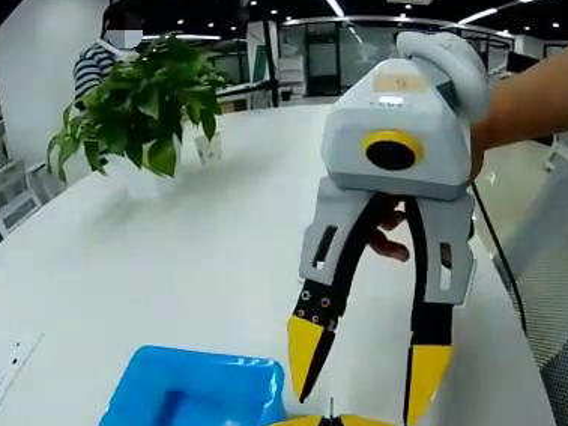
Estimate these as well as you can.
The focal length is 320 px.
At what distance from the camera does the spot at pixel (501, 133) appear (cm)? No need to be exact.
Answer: 21 centimetres
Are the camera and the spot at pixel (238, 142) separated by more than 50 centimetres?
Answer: yep
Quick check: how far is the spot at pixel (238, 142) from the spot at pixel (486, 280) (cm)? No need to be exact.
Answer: 87 centimetres
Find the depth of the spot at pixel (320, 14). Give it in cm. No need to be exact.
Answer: 526 centimetres
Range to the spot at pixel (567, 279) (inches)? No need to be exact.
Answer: 10 inches
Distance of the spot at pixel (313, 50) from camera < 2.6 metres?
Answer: nope
